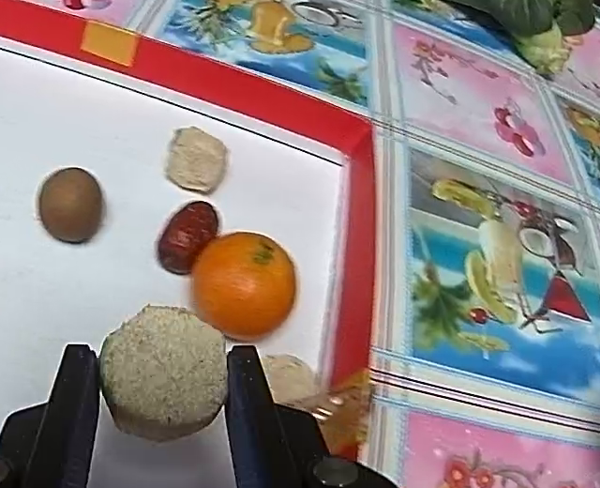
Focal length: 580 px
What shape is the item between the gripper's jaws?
Round, like a thick disc

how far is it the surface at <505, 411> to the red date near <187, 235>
0.142m

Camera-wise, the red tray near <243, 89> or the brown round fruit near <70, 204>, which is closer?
The brown round fruit

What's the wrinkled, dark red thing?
A dried red date

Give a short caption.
Gripper holding a tan piece above food

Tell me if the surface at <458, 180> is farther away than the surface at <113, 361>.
Yes

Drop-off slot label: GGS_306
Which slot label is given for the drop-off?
The drop-off slot label is GGS_306.

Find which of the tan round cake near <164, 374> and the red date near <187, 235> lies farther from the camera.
The red date

